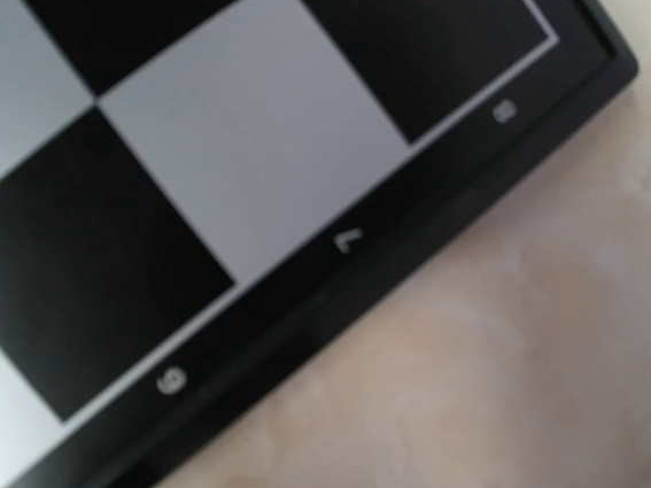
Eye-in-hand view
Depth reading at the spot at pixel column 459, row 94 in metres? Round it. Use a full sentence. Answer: From the viewpoint of this photo, the spot at pixel column 459, row 94 is 0.08 m away.
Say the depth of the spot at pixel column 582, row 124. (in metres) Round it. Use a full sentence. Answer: The spot at pixel column 582, row 124 sits 0.09 m from the camera.
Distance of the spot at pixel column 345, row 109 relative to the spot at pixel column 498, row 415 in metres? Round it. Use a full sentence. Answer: Between the spot at pixel column 498, row 415 and the spot at pixel column 345, row 109, the distance is 0.06 m.
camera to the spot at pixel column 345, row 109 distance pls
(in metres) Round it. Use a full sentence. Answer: From the viewpoint of this photo, the spot at pixel column 345, row 109 is 0.08 m away.
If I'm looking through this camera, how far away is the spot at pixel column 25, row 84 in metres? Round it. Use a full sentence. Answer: Measured from the camera, the spot at pixel column 25, row 84 is 0.07 m away.
